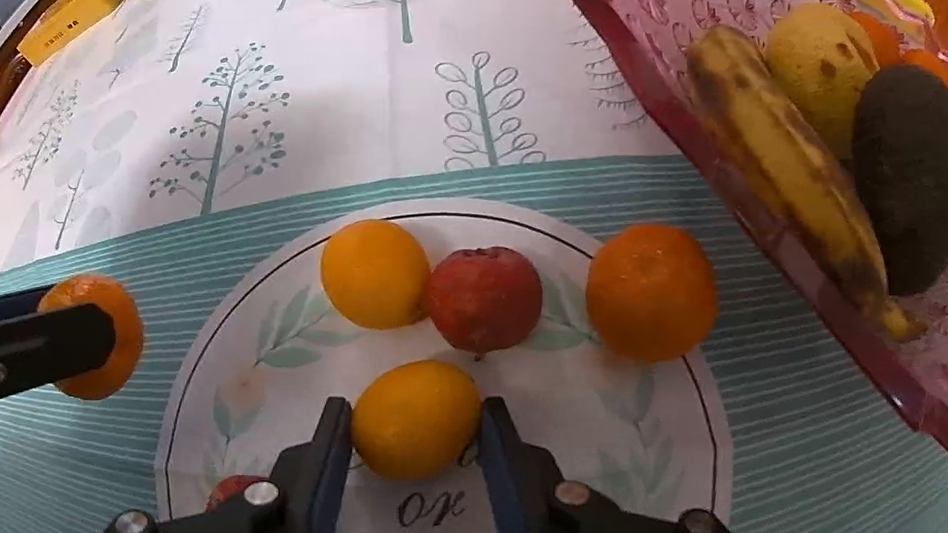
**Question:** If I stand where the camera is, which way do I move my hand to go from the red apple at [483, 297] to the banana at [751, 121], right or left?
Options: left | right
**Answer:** right

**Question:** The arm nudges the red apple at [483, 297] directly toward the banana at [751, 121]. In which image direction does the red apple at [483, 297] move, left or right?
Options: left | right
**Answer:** right

